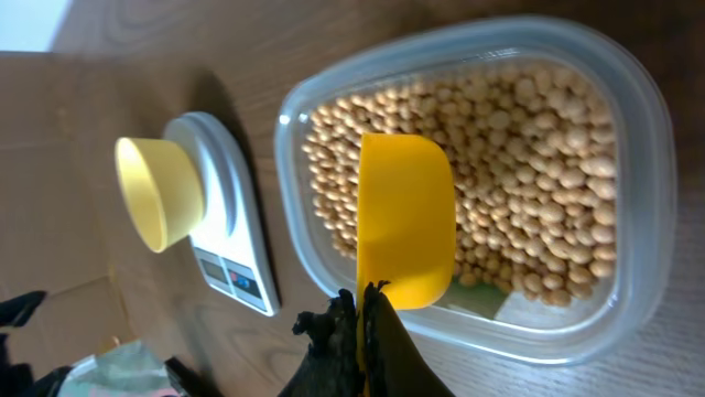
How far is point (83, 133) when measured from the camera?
0.836 m

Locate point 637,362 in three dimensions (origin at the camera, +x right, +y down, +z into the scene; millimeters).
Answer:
(136, 78, 168)

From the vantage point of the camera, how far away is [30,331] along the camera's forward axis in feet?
2.945

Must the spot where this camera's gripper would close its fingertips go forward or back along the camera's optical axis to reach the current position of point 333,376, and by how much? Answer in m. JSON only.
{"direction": "back", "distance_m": 0.031}

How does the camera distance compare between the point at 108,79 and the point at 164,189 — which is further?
the point at 108,79

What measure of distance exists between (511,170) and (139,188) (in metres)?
0.394

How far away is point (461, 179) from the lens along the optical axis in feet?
0.513

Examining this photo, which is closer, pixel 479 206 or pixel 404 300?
pixel 404 300

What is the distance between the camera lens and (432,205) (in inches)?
4.65

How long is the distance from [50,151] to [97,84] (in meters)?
0.393

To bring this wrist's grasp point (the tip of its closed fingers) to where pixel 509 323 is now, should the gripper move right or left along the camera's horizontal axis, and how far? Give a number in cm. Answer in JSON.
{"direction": "right", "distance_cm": 6.2}

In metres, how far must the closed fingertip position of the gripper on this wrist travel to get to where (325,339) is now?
0.020

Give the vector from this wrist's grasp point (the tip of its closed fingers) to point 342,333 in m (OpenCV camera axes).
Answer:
(-0.001, -0.005, -0.017)

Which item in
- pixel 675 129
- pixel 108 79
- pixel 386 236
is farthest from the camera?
pixel 108 79

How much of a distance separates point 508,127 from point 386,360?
108 millimetres

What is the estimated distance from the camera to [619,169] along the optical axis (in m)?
0.106

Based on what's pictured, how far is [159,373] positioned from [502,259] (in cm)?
128.5

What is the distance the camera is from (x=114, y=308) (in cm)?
101.5

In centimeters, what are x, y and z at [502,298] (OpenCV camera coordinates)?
(6.4, 4.3, 14.9)

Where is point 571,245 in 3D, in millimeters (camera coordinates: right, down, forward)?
(81, 18, 129)

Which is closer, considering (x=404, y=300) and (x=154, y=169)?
(x=404, y=300)

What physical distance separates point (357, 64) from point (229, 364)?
1.772ft

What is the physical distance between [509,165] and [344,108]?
0.269 ft

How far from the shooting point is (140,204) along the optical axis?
399 mm

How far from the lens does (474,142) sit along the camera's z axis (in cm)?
14.7

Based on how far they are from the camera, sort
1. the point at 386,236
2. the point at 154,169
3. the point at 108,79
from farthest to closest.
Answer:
the point at 108,79
the point at 154,169
the point at 386,236

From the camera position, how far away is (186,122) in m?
0.351
